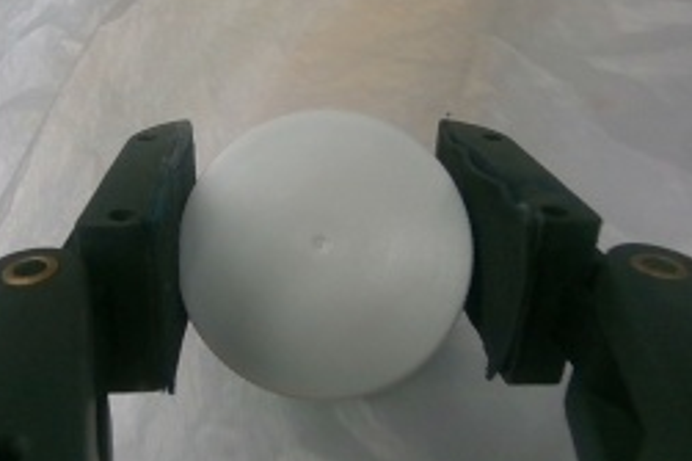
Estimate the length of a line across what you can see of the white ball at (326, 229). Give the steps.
Actual span ≈ 4.1 cm
Edges: (326, 111), (326, 398)
Apparent span = 398 − 111 = 287 px
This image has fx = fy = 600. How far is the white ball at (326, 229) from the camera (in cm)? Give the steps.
Distance from the camera = focal length × actual span ÷ apparent span = 600 × 4.1 ÷ 287 = 8.6 cm
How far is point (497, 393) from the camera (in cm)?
12.3
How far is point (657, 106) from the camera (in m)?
0.143
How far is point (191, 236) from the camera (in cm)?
8.8
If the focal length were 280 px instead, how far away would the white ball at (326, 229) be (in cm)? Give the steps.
Distance from the camera = focal length × actual span ÷ apparent span = 280 × 4.1 ÷ 287 = 4.0 cm
